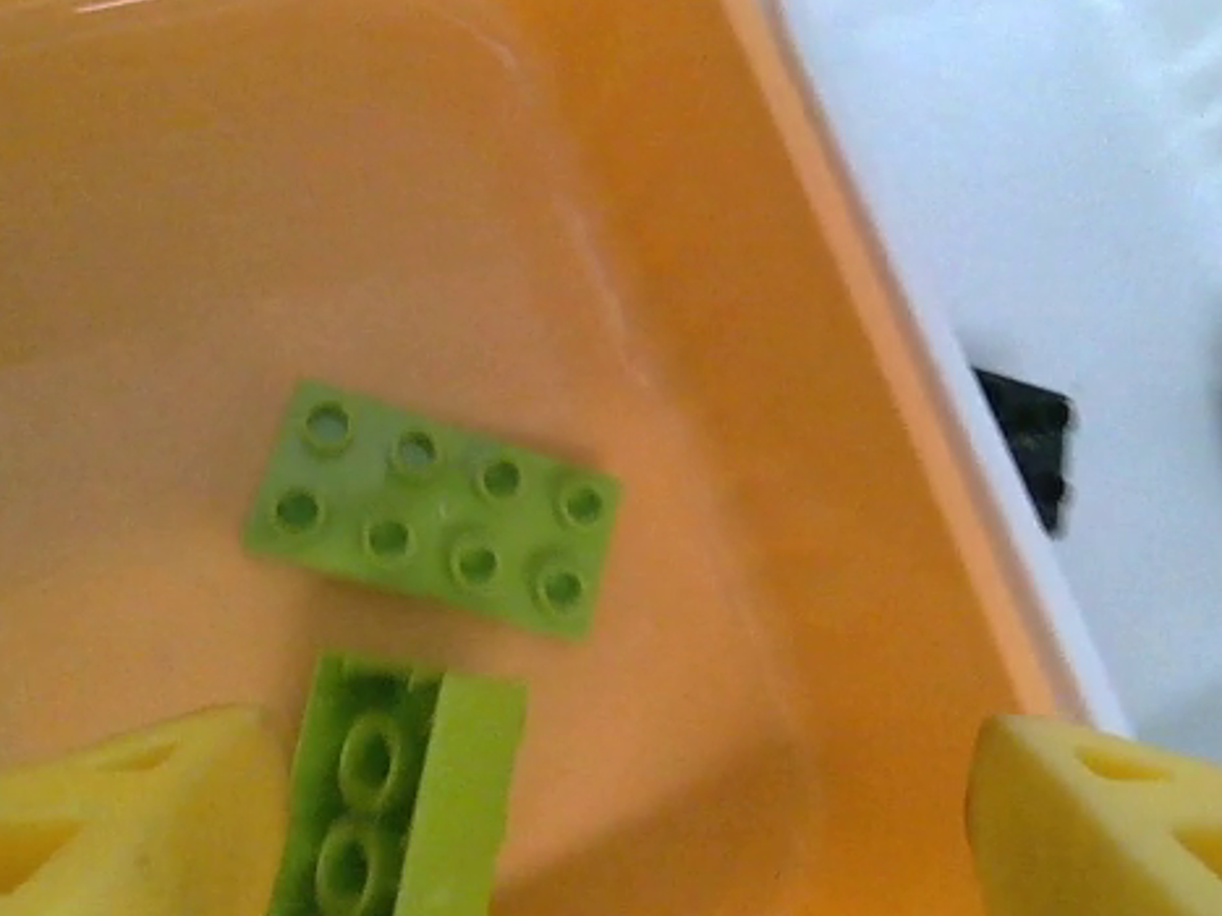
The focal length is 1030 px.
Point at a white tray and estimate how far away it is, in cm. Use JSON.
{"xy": [1108, 66], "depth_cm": 27.3}
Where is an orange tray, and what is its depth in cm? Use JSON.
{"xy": [116, 95], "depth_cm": 19.4}
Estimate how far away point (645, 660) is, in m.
0.20
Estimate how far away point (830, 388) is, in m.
0.17
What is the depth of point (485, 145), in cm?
21.4
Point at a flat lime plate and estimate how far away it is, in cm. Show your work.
Location: (430, 511)
Opposite edges: (271, 462), (602, 559)
Span in pixels = sqrt((602 - 271)**2 + (559 - 462)**2) = 345 px
Actual span ~ 6.2 cm
Depth = focal length * actual span / span in pixels = 1030 * 6.2 / 345 = 18.5 cm
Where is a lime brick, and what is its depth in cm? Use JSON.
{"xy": [388, 836], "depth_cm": 16.3}
